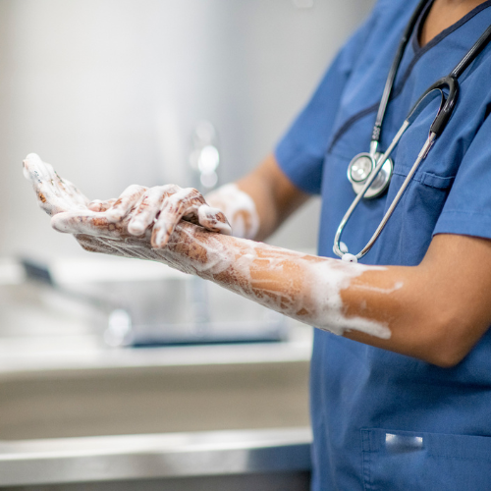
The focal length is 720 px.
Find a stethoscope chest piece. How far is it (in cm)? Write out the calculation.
Position in the image: (364, 173)
Edge pixels: (350, 162), (388, 186)
Size in the image = sqrt((388 - 350)**2 + (186 - 162)**2) = 45 px
Real size ~ 5.0 cm
Depth = focal length * real size / size in the image = 720 * 5.0 / 45 = 80.0 cm
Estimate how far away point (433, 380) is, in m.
0.741
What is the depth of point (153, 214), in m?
0.686
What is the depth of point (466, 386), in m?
0.728
